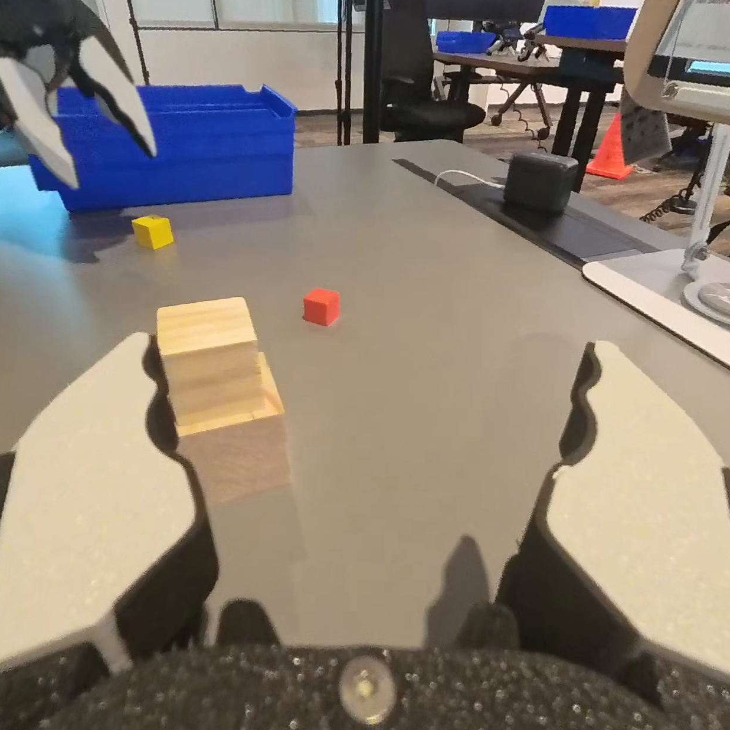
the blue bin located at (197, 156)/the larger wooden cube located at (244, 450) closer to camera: the larger wooden cube
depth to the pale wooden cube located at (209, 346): 0.19 m
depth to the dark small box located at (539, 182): 0.58 m
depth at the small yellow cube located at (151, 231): 0.46 m
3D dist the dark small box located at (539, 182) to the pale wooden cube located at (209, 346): 0.52 m
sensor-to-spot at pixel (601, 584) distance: 0.06 m
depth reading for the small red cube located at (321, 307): 0.36 m
